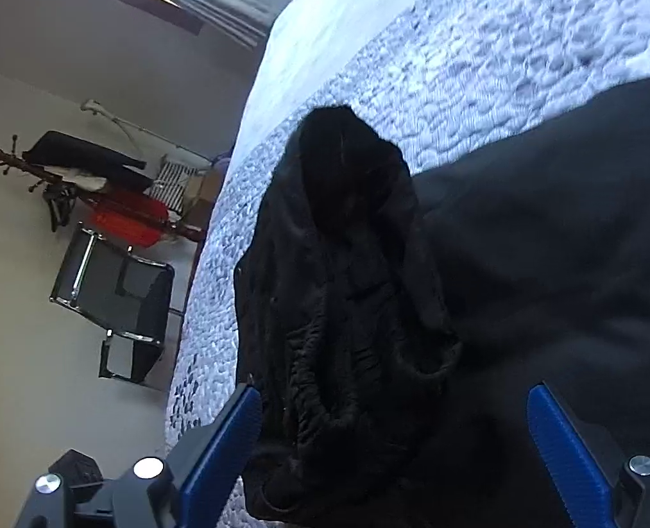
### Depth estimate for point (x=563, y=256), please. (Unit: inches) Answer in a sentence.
The z-distance from the camera to point (x=563, y=256) is 5.6 inches.

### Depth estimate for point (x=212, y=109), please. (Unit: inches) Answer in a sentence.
The z-distance from the camera to point (x=212, y=109) is 100.4 inches.

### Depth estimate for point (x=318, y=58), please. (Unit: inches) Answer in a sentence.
The z-distance from the camera to point (x=318, y=58) is 31.5 inches.

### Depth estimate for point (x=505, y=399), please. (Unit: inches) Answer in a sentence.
The z-distance from the camera to point (x=505, y=399) is 5.6 inches.

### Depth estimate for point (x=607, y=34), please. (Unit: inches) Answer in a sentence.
The z-distance from the camera to point (x=607, y=34) is 7.6 inches.

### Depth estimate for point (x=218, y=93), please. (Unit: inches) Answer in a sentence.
The z-distance from the camera to point (x=218, y=93) is 95.4 inches.

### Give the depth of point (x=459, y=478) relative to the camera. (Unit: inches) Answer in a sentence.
Point (x=459, y=478) sits 5.8 inches from the camera.

